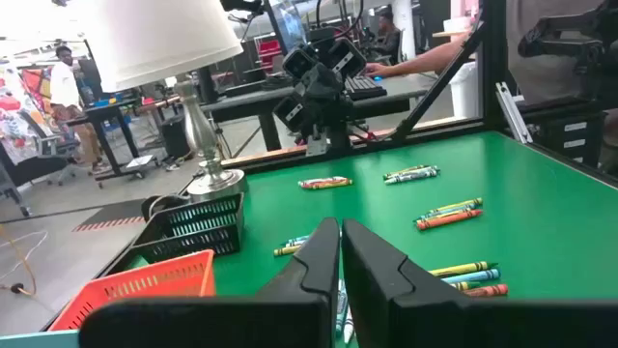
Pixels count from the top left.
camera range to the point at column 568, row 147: 28.4 inches
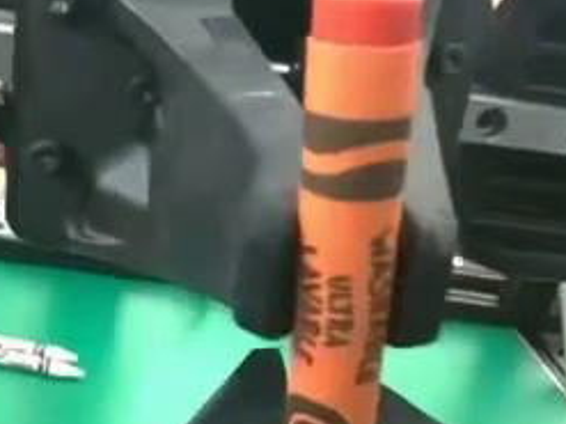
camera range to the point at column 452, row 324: 24.4 inches
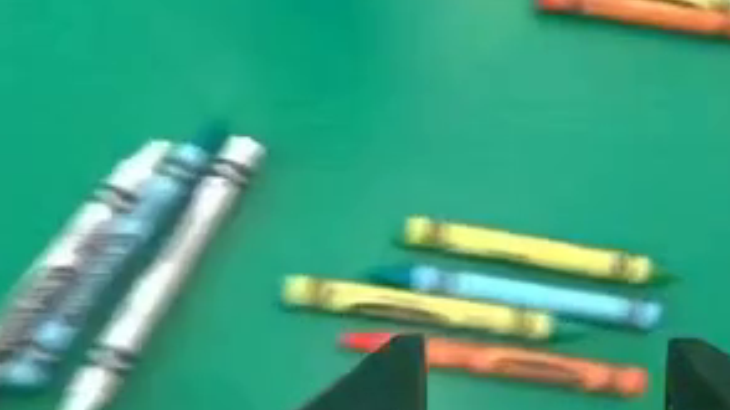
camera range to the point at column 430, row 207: 9.9 inches
